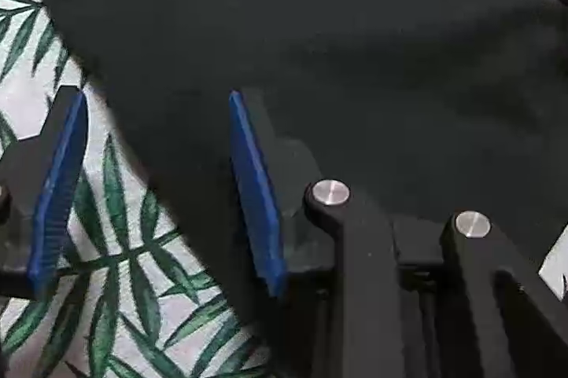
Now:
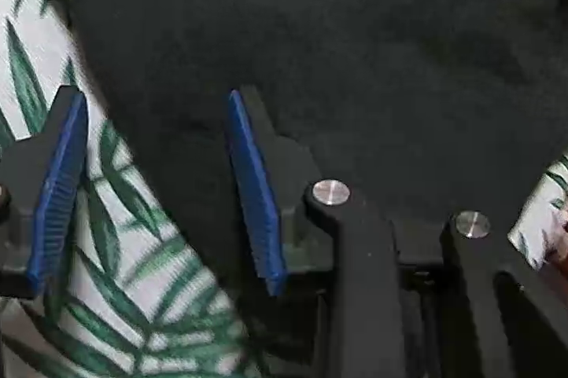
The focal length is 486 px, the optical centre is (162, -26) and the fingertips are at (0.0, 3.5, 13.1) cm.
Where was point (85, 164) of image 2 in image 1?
[126, 235]
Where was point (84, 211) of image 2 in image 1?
[126, 279]
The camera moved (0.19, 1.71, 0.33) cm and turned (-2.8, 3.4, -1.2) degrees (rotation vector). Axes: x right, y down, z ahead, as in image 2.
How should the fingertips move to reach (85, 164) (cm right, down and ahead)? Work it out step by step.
Same point in image 1: (126, 235)
Lens distortion: too large to triangulate
Estimated depth ≈ 12.8 cm
Right of the camera ≈ -2.2 cm
Down from the camera ≈ 5.3 cm
Offset = (right, down, depth) - fingertips = (-2.2, 5.3, 12.8) - (0.0, 3.5, 13.1) = (-2.2, 1.8, -0.3) cm
If I closed now, would that point be between the fingertips? maybe
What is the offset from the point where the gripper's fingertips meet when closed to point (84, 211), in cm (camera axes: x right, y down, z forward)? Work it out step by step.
Same point in image 1: (126, 279)
Lens distortion: too large to triangulate
Estimated depth ≈ 11.9 cm
Right of the camera ≈ -2.1 cm
Down from the camera ≈ 6.4 cm
Offset = (right, down, depth) - fingertips = (-2.1, 6.4, 11.9) - (0.0, 3.5, 13.1) = (-2.1, 2.9, -1.2) cm
If I closed now, would that point be between the fingertips? no
